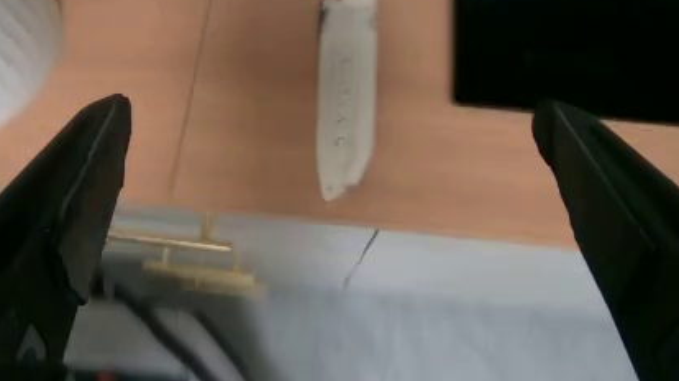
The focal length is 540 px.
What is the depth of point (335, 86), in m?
0.394
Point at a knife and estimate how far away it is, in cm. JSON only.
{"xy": [345, 76], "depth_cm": 39.5}
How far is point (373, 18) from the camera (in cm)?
40.8
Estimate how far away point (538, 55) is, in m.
0.416
